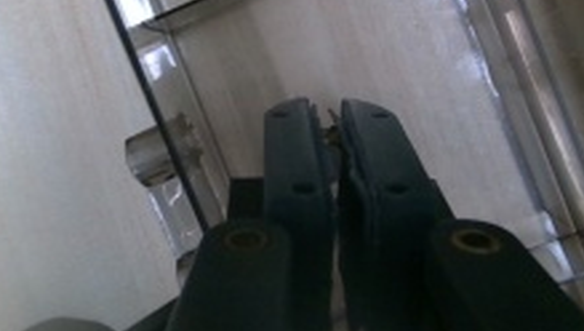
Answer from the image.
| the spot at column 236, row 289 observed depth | 6 centimetres. |
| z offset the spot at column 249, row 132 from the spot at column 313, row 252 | 5 centimetres. |
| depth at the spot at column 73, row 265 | 13 centimetres. |
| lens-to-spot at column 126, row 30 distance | 12 centimetres. |
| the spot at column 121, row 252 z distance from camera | 13 centimetres. |
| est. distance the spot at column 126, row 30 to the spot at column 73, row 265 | 5 centimetres. |
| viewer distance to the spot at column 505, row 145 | 12 centimetres. |
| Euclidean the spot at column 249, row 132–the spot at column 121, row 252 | 4 centimetres. |
